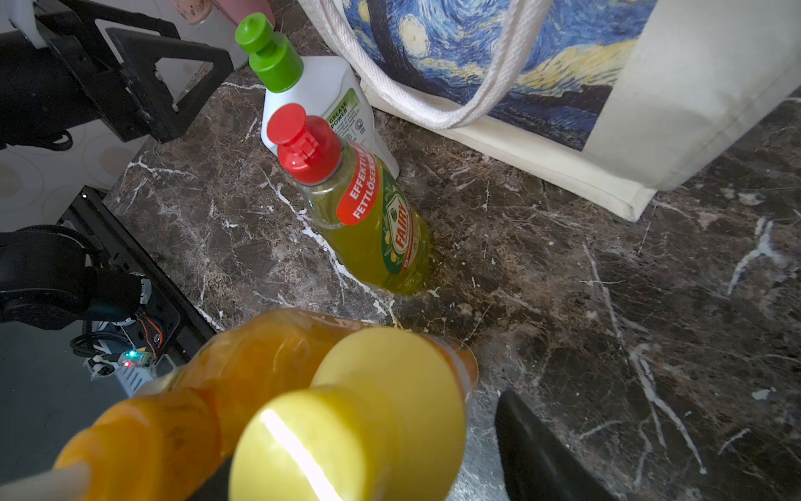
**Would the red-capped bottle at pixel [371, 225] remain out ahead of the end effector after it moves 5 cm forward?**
Yes

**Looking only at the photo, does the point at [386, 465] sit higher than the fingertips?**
No

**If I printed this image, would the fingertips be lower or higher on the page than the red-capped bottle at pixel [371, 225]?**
Lower

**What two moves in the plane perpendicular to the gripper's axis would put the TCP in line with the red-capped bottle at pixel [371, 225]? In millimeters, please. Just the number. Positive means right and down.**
[-18, -23]

